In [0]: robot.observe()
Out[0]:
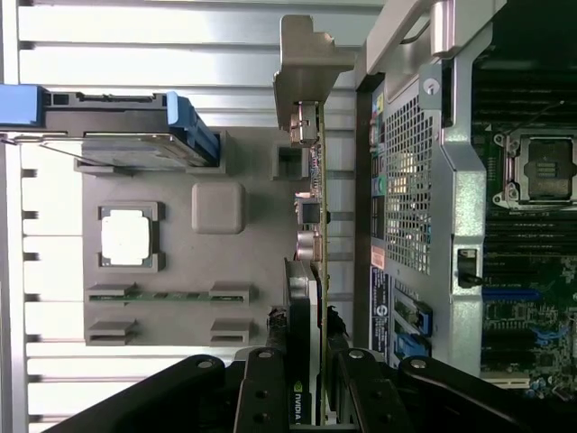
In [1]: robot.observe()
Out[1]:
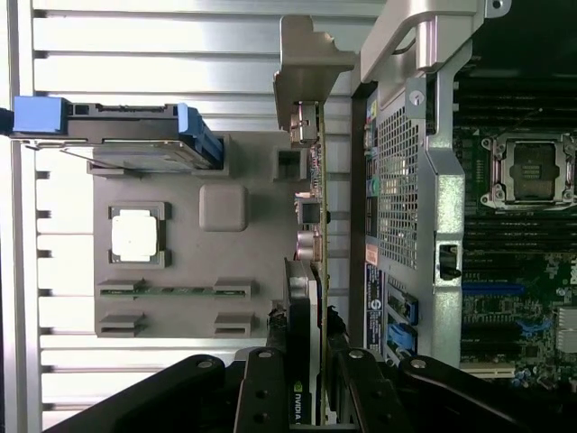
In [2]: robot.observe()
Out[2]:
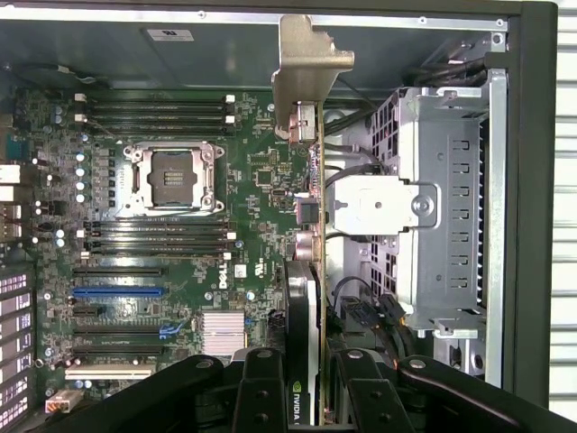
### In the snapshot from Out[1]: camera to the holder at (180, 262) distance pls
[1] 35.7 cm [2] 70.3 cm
1

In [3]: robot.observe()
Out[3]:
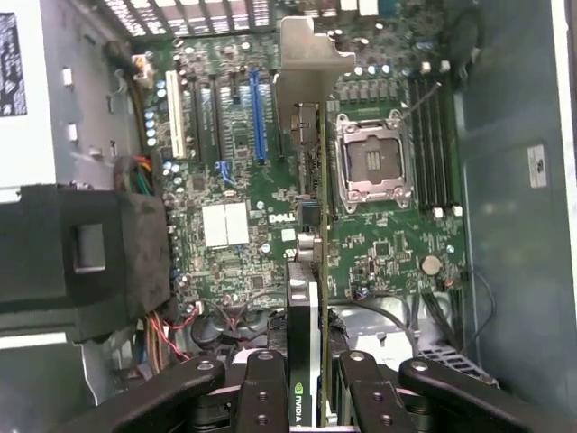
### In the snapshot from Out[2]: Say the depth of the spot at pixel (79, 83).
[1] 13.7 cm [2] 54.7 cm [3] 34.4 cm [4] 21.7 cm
3

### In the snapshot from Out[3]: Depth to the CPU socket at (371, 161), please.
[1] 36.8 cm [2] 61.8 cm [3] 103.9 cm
1

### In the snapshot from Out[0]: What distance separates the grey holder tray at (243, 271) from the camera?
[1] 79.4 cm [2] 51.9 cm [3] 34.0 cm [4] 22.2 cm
3

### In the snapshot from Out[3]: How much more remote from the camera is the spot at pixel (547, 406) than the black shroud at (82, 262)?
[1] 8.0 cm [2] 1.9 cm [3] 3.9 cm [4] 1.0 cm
3

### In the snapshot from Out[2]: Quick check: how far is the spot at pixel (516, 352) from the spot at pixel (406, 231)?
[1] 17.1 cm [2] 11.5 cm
2

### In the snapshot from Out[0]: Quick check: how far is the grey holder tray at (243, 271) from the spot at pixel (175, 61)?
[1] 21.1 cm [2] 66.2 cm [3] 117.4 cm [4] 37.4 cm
1

